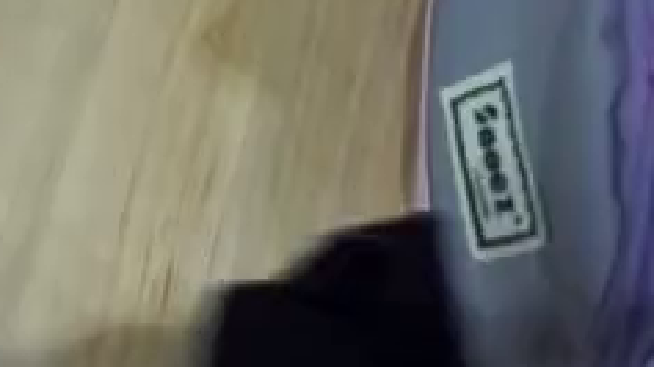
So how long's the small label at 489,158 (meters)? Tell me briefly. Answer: Taking its longest dimension, the small label at 489,158 measures about 0.040 m.
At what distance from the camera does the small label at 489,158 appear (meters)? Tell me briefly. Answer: The estimated depth of the small label at 489,158 from the camera is 0.217 m.
